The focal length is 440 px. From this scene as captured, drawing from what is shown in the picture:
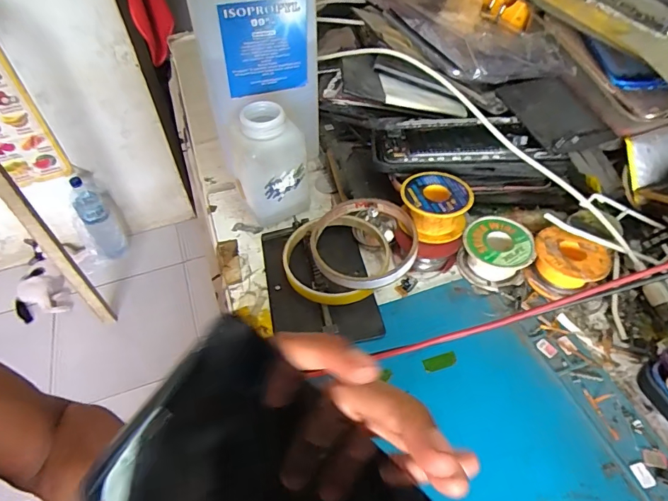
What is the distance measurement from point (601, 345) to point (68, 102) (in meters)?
1.42

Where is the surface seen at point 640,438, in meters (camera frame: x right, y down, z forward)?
(0.188, 0.115, 0.269)

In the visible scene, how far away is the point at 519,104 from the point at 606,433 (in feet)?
0.86

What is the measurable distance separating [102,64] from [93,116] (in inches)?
6.04

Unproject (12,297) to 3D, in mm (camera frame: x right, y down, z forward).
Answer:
(-1064, 156, 1449)

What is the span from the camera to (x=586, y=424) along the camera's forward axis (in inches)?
10.87

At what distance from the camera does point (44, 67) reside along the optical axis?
117.5 cm

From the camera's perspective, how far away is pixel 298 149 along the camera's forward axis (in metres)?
0.34

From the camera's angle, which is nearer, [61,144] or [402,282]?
[402,282]

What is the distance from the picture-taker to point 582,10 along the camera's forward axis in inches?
13.34

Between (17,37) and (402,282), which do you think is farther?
(17,37)

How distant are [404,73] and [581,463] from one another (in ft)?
1.07

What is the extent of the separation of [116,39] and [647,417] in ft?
4.74

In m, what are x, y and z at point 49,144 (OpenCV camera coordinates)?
(-0.866, -0.323, 1.336)

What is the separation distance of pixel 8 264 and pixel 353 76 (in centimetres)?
168.6

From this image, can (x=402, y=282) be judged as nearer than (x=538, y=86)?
Yes

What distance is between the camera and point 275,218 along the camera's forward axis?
385 millimetres

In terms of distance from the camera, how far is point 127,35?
49.71 inches

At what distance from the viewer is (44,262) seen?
1.55 m

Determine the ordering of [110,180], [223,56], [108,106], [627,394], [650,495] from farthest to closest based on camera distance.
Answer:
[110,180], [108,106], [223,56], [627,394], [650,495]

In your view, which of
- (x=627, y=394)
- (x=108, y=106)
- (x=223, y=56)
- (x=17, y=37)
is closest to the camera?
(x=627, y=394)

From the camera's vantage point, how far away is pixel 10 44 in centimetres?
111.3

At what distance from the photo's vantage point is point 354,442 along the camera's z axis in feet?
0.60
